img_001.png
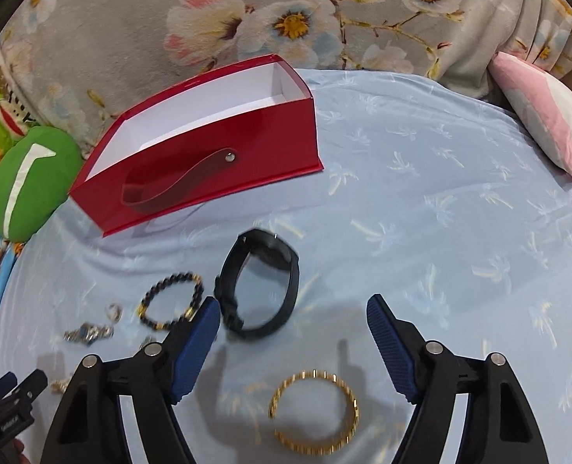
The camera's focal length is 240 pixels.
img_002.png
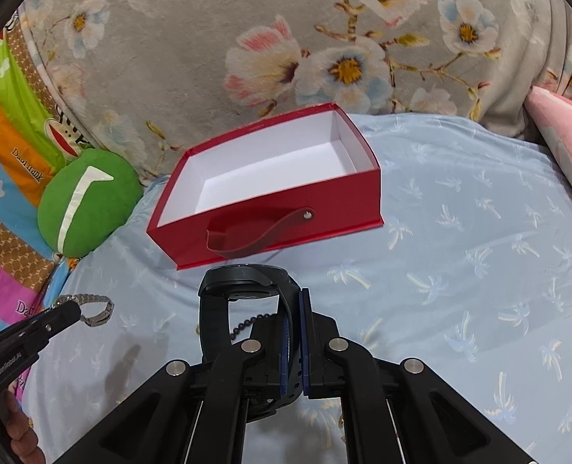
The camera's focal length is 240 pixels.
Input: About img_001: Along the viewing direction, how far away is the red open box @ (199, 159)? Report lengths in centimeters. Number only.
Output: 23.8
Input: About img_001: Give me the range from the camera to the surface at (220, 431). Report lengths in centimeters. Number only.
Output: 12.0
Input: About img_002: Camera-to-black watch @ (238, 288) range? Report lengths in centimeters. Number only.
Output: 9.0
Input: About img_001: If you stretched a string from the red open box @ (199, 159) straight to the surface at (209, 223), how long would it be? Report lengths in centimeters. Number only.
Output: 7.0
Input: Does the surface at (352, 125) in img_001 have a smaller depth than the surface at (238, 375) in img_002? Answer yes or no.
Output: no
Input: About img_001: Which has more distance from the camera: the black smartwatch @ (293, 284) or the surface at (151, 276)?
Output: surface at (151, 276)
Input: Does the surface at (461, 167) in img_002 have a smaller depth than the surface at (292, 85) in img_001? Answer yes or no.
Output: no
